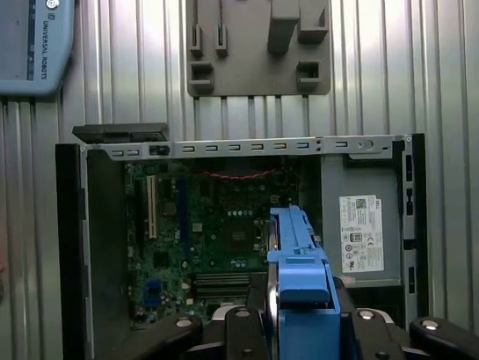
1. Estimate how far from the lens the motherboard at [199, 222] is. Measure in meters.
Approximately 0.491 meters.
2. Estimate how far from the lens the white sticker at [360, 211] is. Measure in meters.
Approximately 0.354 meters.
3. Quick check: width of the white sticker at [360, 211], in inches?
Maybe 1.6 inches.
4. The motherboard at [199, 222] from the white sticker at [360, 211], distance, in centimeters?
Best guess: 23.9 centimeters.
